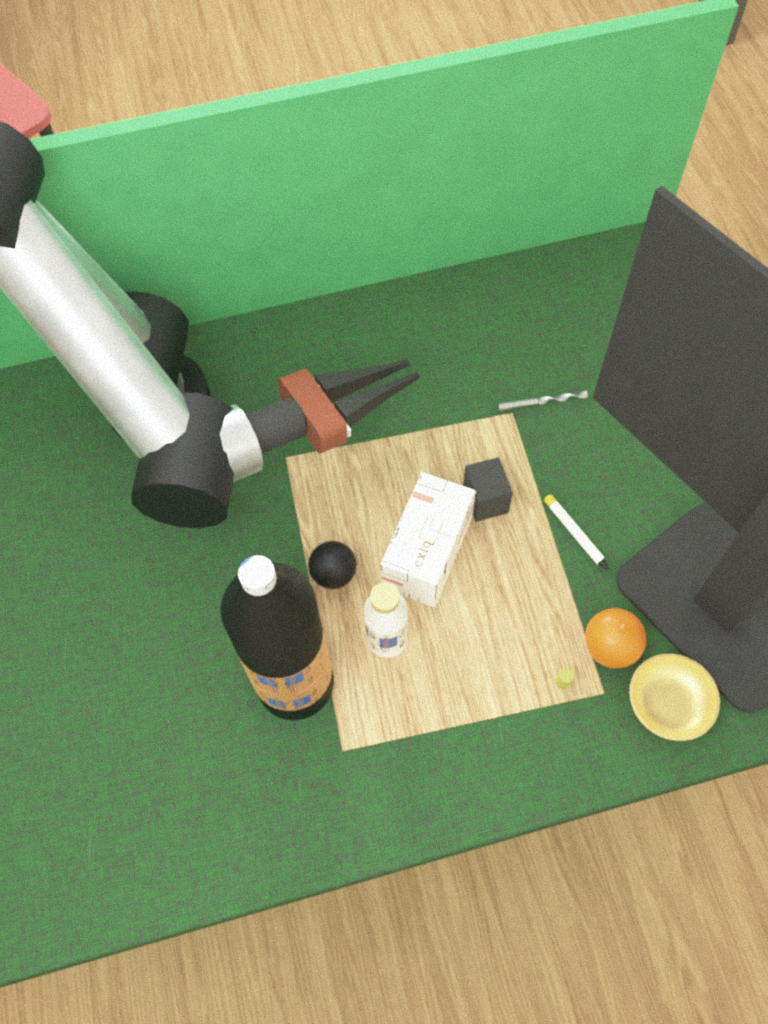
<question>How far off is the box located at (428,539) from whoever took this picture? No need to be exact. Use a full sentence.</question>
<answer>The box located at (428,539) has a depth from the camera of 109 centimeters.</answer>
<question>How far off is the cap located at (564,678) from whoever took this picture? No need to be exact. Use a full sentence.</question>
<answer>The cap located at (564,678) has a depth from the camera of 105 centimeters.</answer>
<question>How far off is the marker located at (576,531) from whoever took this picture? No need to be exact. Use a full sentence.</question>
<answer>The marker located at (576,531) has a depth from the camera of 115 centimeters.</answer>
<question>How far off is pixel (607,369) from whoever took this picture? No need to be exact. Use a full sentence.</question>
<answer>Pixel (607,369) has a depth from the camera of 102 centimeters.</answer>
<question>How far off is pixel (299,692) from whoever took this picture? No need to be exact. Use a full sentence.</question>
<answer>Pixel (299,692) has a depth from the camera of 98 centimeters.</answer>
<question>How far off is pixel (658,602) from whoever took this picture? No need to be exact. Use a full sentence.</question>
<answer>Pixel (658,602) has a depth from the camera of 111 centimeters.</answer>
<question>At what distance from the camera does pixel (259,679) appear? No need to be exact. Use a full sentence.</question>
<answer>Pixel (259,679) sits 95 centimeters from the camera.</answer>
